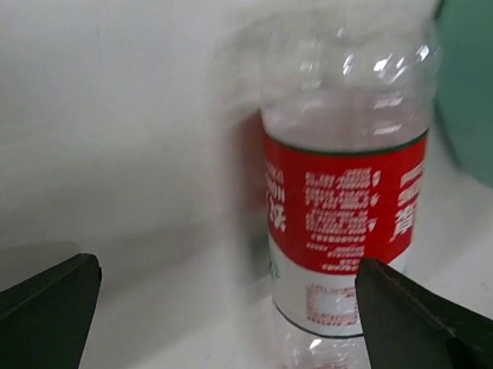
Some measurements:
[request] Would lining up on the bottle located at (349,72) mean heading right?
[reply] Yes
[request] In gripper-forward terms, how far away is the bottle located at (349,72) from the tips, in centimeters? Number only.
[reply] 5.0
